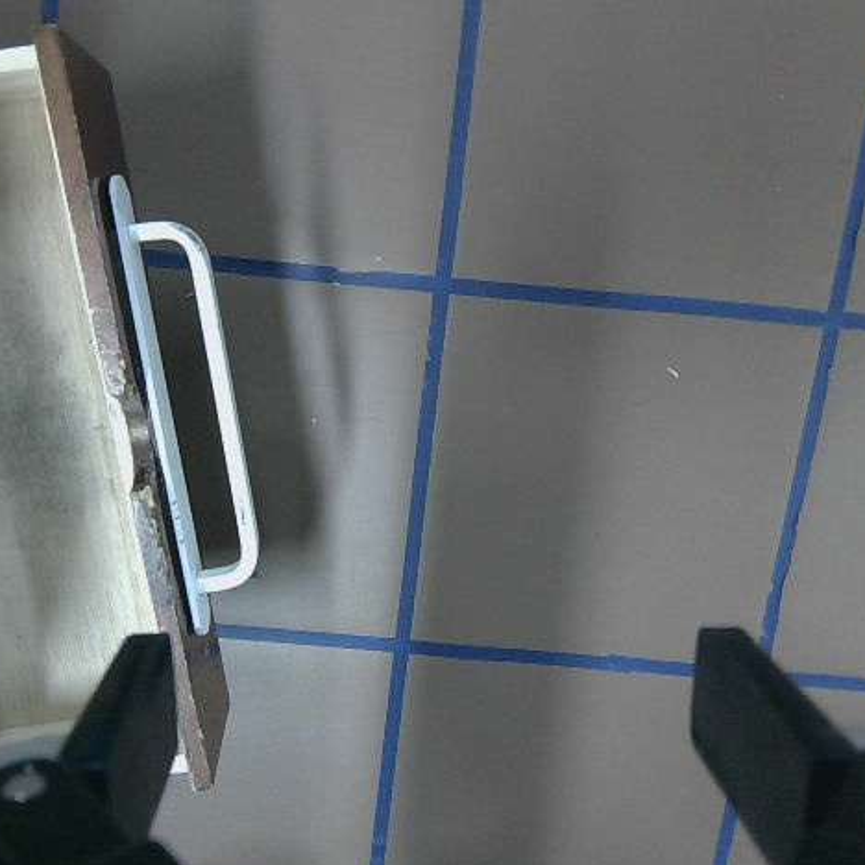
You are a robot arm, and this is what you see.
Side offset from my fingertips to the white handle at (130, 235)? 11.6 centimetres left
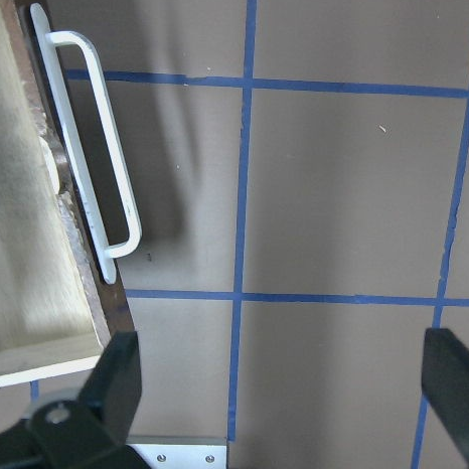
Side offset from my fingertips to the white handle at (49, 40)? 15.2 centimetres left
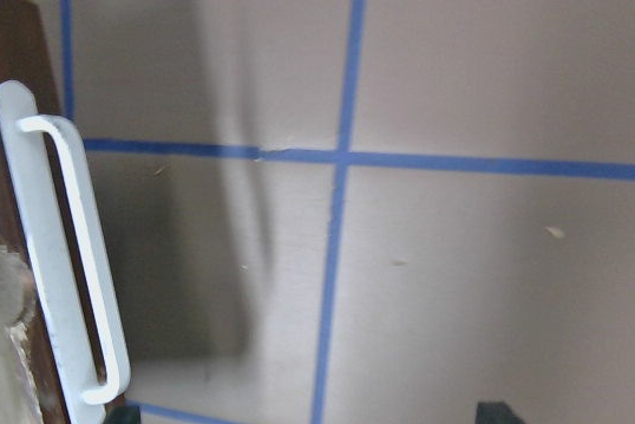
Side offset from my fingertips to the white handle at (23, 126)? 14.5 centimetres left
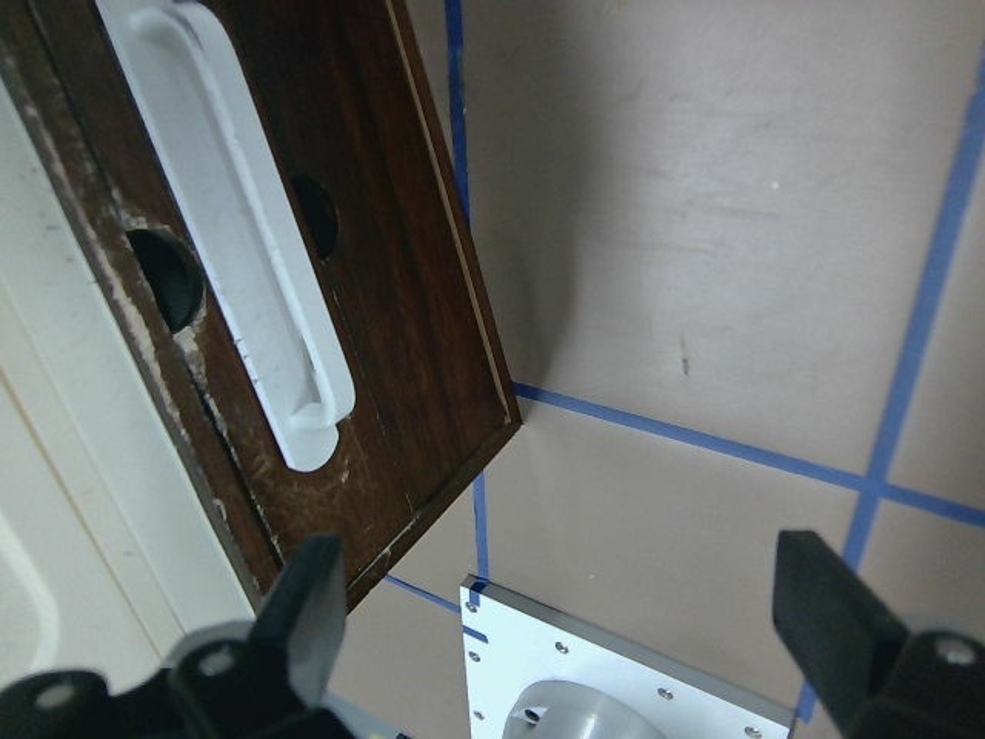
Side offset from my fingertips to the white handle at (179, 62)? 12.7 centimetres left
